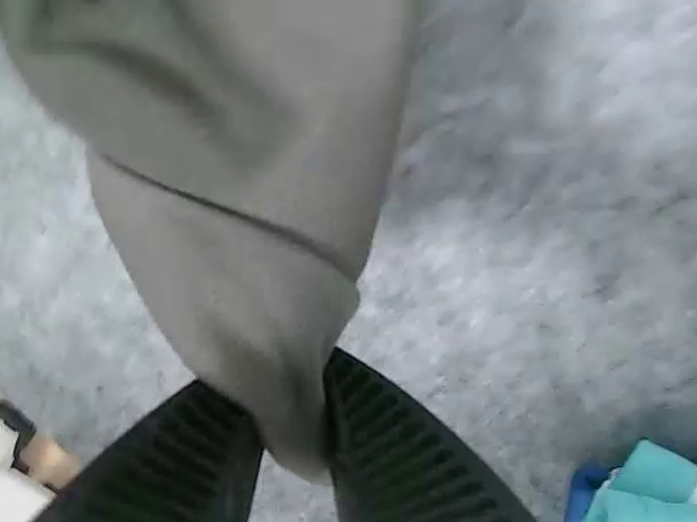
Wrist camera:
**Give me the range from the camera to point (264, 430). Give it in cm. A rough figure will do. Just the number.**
12

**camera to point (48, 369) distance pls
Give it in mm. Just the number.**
235

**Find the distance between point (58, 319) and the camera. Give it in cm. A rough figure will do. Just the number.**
22

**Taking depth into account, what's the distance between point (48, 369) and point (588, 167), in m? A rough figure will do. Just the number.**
0.20

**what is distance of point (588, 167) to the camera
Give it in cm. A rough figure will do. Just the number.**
18

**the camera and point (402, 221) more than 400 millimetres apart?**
no

